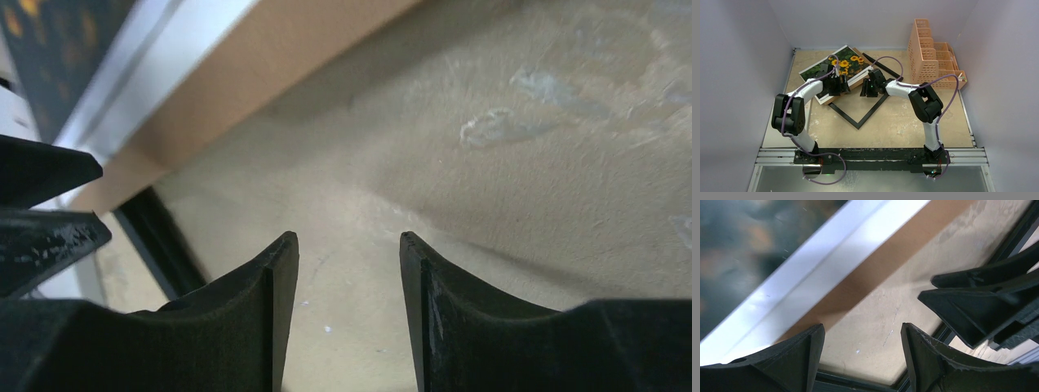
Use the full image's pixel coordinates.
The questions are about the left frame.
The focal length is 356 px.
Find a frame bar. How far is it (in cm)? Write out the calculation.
Pixel: (158, 237)
Edge pixels: (141, 258), (179, 234)
Apparent span = sqrt((179 - 141)^2 + (258 - 234)^2) = 45 px
Actual span ≈ 3.4 cm
Distance = focal length * actual span / apparent span = 356 * 3.4 / 45 = 26.9 cm
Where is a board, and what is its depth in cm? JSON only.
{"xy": [270, 73], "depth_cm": 12.9}
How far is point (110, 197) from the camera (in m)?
0.236
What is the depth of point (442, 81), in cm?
13.8
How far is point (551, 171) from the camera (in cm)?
12.8
